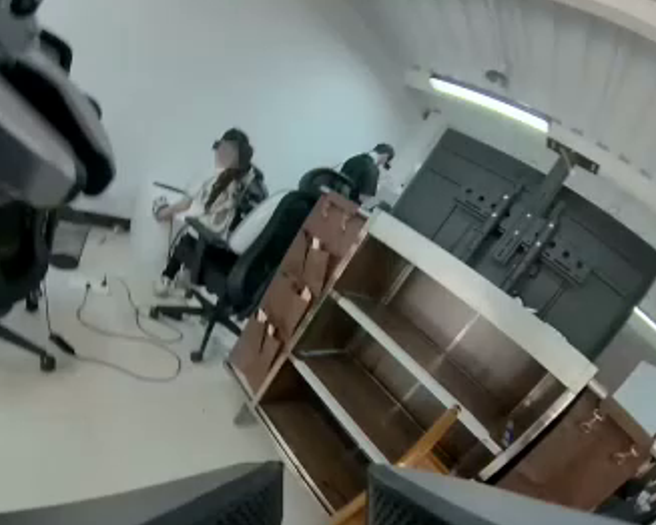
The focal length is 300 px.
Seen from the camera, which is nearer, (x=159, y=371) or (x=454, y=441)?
(x=454, y=441)

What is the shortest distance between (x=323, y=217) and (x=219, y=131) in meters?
1.77

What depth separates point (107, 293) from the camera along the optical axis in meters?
1.49

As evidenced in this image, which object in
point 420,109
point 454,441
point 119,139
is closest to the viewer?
point 454,441

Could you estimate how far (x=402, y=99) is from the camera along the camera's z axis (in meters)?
3.48

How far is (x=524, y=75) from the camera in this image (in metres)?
2.32

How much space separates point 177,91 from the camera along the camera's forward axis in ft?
6.63

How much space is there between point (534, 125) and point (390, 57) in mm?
1727

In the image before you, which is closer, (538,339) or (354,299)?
(538,339)

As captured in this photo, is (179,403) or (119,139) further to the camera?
(119,139)

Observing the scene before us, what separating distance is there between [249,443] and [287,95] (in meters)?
2.73

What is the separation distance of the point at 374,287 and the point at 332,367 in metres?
0.38

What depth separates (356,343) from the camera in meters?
1.41

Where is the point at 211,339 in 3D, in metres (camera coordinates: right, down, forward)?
(-0.684, 0.440, 1.658)

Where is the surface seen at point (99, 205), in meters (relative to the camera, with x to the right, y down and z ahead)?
(-1.713, -0.486, 1.985)

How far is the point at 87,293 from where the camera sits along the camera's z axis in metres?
1.39

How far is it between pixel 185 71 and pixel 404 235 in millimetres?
2158

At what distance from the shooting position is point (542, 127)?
2.14m

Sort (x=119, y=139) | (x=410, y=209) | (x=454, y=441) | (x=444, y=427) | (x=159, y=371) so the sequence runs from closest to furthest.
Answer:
1. (x=444, y=427)
2. (x=454, y=441)
3. (x=159, y=371)
4. (x=410, y=209)
5. (x=119, y=139)

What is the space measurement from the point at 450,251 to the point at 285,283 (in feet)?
2.62

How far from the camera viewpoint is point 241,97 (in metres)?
2.36

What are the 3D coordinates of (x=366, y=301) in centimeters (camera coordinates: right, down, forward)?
(14.8, 15.0, 115.8)

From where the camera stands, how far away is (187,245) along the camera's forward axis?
147.4cm
